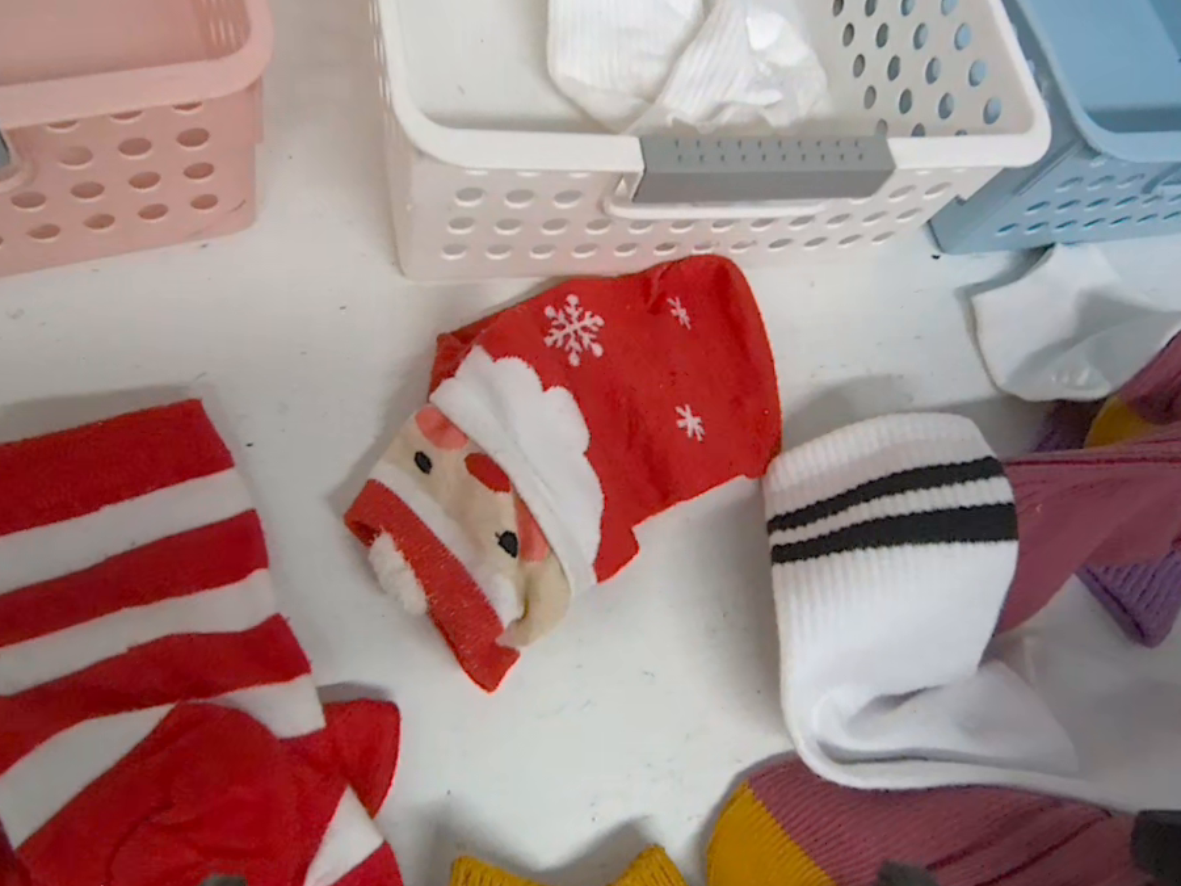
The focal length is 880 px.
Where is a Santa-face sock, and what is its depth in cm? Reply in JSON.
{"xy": [602, 408], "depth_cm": 28.7}
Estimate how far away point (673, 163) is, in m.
0.238
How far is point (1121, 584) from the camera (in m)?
0.321
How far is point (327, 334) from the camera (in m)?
0.287
